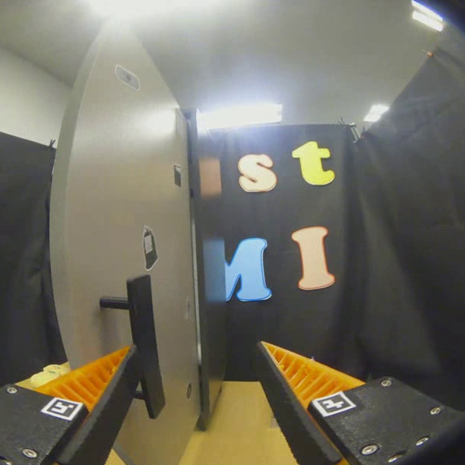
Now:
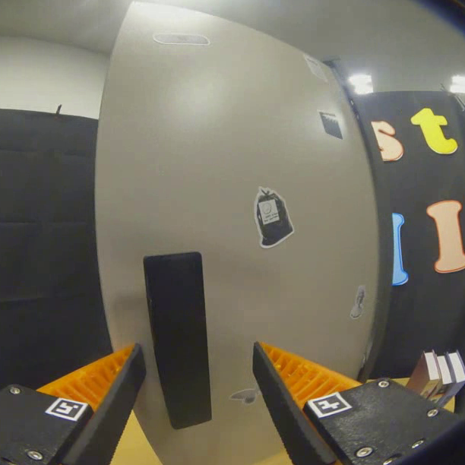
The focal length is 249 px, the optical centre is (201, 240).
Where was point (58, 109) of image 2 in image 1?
out of view
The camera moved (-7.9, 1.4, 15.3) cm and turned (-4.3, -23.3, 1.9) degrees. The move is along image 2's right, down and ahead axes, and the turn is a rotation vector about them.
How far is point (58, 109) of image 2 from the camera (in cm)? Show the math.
Match in image 1: out of view, so can't triangulate
Depth ≈ 104.0 cm
